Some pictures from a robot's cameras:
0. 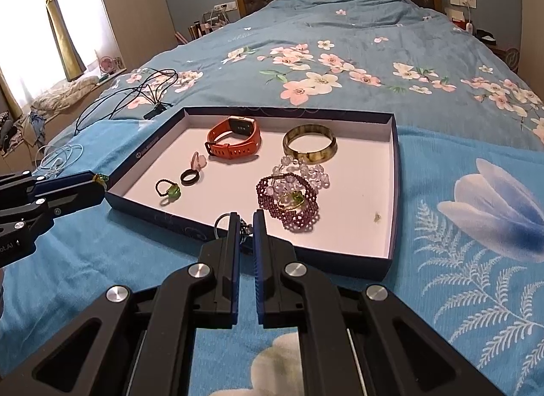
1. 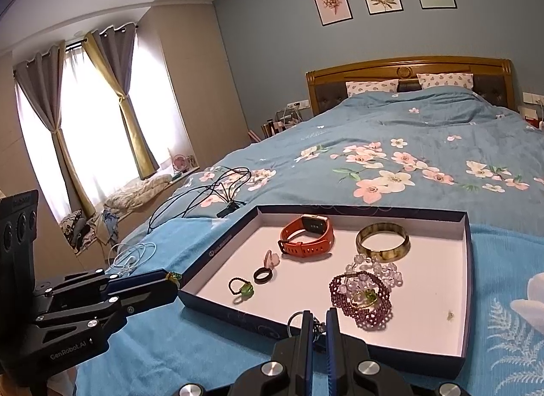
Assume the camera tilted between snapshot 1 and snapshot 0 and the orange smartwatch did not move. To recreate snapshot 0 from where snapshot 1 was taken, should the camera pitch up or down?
Down

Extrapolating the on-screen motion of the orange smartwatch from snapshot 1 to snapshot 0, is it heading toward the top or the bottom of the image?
The top

